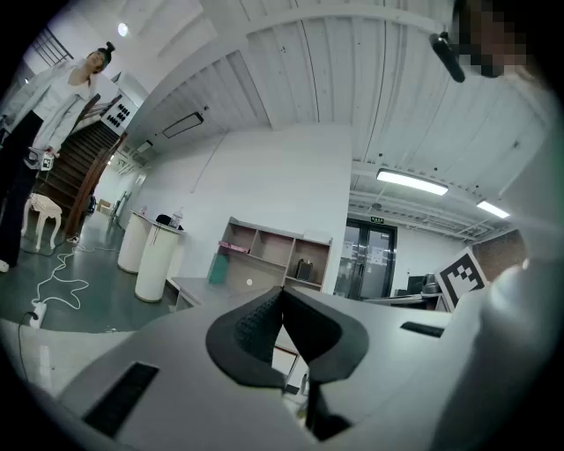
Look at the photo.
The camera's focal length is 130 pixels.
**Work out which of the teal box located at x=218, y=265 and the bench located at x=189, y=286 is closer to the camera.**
The bench.

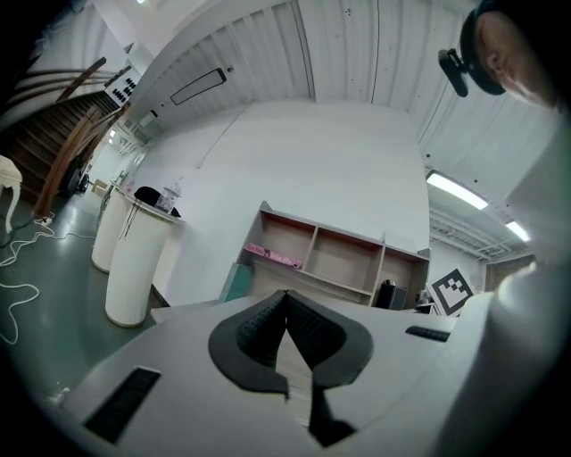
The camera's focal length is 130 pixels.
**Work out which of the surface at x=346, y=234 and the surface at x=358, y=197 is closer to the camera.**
The surface at x=346, y=234.

